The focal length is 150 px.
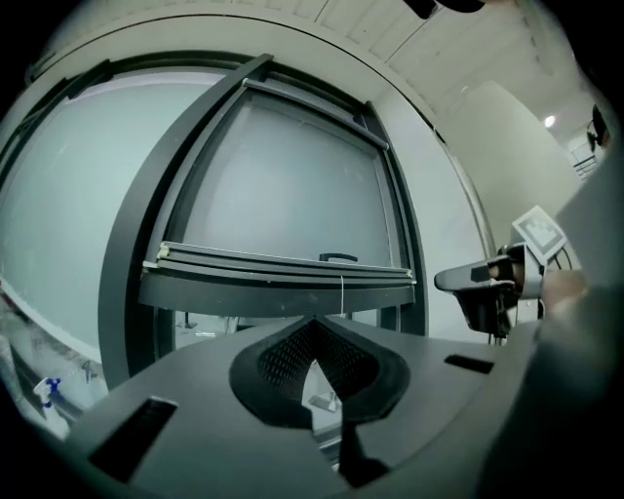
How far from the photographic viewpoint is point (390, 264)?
608 mm

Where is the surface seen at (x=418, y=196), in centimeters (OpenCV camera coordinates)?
(51.7, -25.1, 60.5)

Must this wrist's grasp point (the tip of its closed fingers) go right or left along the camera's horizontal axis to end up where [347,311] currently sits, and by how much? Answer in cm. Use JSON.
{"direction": "right", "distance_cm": 8.8}

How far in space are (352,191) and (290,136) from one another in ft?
1.188

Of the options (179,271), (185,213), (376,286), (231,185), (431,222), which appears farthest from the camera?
(431,222)

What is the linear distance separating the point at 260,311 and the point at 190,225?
279 mm

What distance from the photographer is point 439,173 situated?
0.502 metres

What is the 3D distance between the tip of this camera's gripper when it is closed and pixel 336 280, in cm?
27.4

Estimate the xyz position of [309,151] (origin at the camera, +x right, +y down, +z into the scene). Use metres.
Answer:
(-0.013, -0.412, 0.563)

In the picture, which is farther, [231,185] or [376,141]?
[376,141]

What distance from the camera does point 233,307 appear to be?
264 mm

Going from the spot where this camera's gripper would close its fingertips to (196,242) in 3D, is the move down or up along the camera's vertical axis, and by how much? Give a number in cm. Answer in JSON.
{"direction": "up", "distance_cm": 6.7}

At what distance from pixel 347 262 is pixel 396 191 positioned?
474 mm

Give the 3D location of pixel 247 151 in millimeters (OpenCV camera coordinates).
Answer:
(-227, -335, 433)

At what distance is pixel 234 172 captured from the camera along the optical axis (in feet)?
1.306

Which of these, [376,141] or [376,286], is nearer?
[376,286]

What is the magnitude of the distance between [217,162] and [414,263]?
32.41 inches

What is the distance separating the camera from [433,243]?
1.718 ft

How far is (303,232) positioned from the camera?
45.3 centimetres

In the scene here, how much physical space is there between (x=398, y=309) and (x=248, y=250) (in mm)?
657

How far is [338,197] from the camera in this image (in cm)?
56.4

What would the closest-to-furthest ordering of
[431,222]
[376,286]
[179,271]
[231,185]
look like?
[179,271]
[231,185]
[376,286]
[431,222]

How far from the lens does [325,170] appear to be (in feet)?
1.879

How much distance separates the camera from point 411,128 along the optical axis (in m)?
0.622

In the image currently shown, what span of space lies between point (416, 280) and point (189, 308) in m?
0.745

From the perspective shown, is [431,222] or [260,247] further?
[431,222]

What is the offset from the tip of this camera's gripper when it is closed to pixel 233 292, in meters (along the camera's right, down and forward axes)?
(-0.169, 0.039, 0.162)
